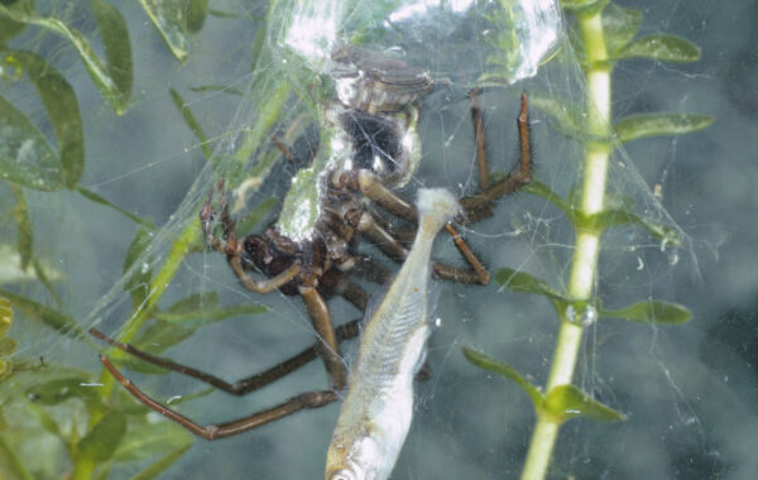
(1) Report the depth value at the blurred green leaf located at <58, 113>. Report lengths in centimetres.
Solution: Depth: 6.0 centimetres.
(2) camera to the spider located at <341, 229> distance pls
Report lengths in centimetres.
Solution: Depth: 6.0 centimetres.
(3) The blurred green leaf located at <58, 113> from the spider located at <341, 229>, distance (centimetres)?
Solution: About 1.9 centimetres apart.
